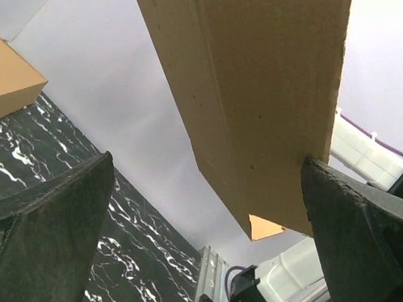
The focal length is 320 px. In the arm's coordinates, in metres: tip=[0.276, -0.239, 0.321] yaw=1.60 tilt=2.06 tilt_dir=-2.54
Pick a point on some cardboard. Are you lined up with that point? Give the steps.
Cardboard: pixel (272, 48)
Spot straight below the gripper: (205, 162)
Error right in the image ~ -0.019 m (measured parallel to the ground, though from here the point appears right of the landing spot)
Error up in the image ~ -0.035 m (measured parallel to the ground, though from here the point appears above the landing spot)
Image right, in the arm's axes = (cos(yaw), sin(yaw)) = (cos(1.60), sin(1.60)) = (-0.029, 1.000)
Image up, in the arm's axes = (-sin(yaw), cos(yaw)) = (-1.000, -0.029)
Move = error right * image right + error up * image up = -0.019 * (-0.029, 1.000) + (-0.035) * (-1.000, -0.029) = (0.036, -0.018) m
New position = tip + move = (0.276, -0.239) + (0.036, -0.018) = (0.312, -0.257) m
Length of the move = sqrt(0.036**2 + (-0.018)**2) = 0.040 m
Lined up (within 0.02 m)? 0.040 >= 0.02, so no
